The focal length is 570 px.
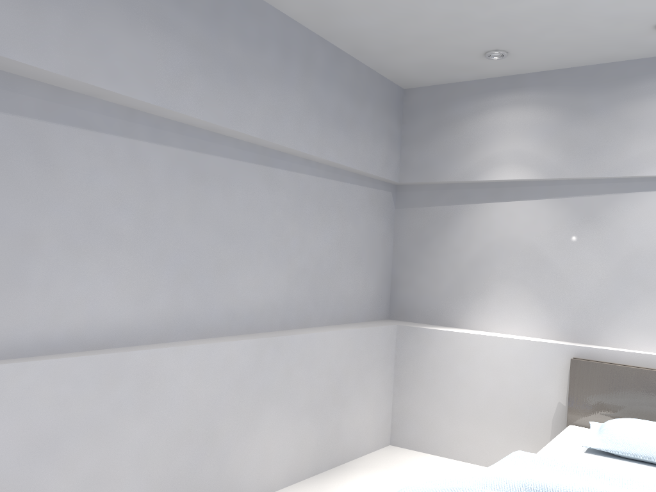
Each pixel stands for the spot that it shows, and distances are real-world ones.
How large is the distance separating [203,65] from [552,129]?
2.42 metres

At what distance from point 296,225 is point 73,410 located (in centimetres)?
173

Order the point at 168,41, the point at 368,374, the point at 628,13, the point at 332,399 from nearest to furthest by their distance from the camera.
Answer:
the point at 168,41, the point at 628,13, the point at 332,399, the point at 368,374

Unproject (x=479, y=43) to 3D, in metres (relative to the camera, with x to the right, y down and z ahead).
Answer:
(0.94, -1.25, 3.52)

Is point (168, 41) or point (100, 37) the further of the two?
point (168, 41)

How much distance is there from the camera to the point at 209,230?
302cm

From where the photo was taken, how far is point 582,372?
11.7ft

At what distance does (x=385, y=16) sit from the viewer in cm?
322

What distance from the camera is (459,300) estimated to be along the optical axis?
4.29 m

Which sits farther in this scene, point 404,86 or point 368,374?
point 404,86

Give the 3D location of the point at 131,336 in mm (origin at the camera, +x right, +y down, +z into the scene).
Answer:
(-918, 420, 2648)

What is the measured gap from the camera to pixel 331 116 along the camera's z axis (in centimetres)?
369

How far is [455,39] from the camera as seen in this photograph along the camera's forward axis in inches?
137

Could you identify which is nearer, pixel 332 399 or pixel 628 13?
pixel 628 13

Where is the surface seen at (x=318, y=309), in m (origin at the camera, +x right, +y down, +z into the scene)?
(-0.06, 0.43, 3.84)

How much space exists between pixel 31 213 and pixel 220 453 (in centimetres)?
152

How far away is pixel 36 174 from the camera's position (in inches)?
89.2

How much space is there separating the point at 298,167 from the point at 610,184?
2.04 m

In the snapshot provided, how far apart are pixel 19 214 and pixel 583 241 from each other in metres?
3.32

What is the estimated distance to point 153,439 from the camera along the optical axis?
2.63 m

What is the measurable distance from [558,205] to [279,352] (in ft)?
7.09

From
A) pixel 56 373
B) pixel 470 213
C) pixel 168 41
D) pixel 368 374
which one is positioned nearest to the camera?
pixel 56 373

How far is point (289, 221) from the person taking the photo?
3.56m
